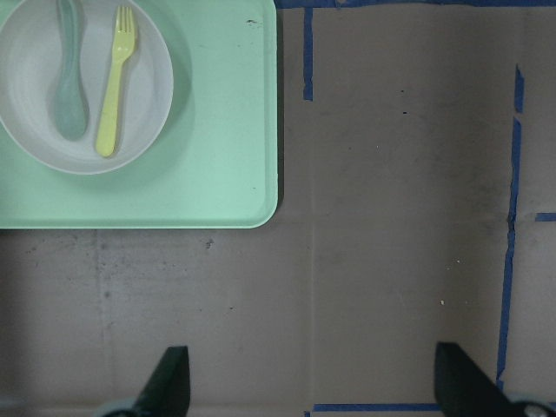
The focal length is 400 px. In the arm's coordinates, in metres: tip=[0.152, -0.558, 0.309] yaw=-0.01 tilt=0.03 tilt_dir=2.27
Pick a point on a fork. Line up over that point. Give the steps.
Fork: pixel (124, 32)
Going straight down, the gripper lands at: (296, 239)
Gap right in the image ≈ -0.182 m
Gap up in the image ≈ 0.231 m
Image right, in the arm's axes = (cos(yaw), sin(yaw)) = (cos(-0.01), sin(-0.01)) = (1.000, -0.010)
Image up, in the arm's axes = (-sin(yaw), cos(yaw)) = (0.010, 1.000)
Move = gap right × image right + gap up × image up = -0.182 × (1.000, -0.010) + 0.231 × (0.010, 1.000) = (-0.180, 0.233) m
New position = tip + move = (0.152, -0.558) + (-0.180, 0.233) = (-0.028, -0.325) m
Distance to move = √((-0.180)² + 0.233²) = 0.294 m
Already lined up (within 0.02 m)? 0.294 ≥ 0.02, so no
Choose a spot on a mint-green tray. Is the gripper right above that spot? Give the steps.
Mint-green tray: pixel (207, 174)
Going straight down, the gripper lands at: (296, 239)
Gap right in the image ≈ -0.101 m
Gap up in the image ≈ 0.078 m
Image right, in the arm's axes = (cos(yaw), sin(yaw)) = (cos(-0.01), sin(-0.01)) = (1.000, -0.010)
Image up, in the arm's axes = (-sin(yaw), cos(yaw)) = (0.010, 1.000)
Move = gap right × image right + gap up × image up = -0.101 × (1.000, -0.010) + 0.078 × (0.010, 1.000) = (-0.100, 0.079) m
New position = tip + move = (0.152, -0.558) + (-0.100, 0.079) = (0.052, -0.479) m
Distance to move = √((-0.100)² + 0.079²) = 0.127 m
Lined up (within 0.02 m)? 0.127 ≥ 0.02, so no
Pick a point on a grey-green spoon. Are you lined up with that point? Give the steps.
Grey-green spoon: pixel (70, 106)
Going straight down, the gripper lands at: (296, 239)
Gap right in the image ≈ -0.250 m
Gap up in the image ≈ 0.156 m
Image right, in the arm's axes = (cos(yaw), sin(yaw)) = (cos(-0.01), sin(-0.01)) = (1.000, -0.010)
Image up, in the arm's axes = (-sin(yaw), cos(yaw)) = (0.010, 1.000)
Move = gap right × image right + gap up × image up = -0.250 × (1.000, -0.010) + 0.156 × (0.010, 1.000) = (-0.248, 0.159) m
New position = tip + move = (0.152, -0.558) + (-0.248, 0.159) = (-0.096, -0.399) m
Distance to move = √((-0.248)² + 0.159²) = 0.295 m
Lined up (within 0.02 m)? 0.295 ≥ 0.02, so no
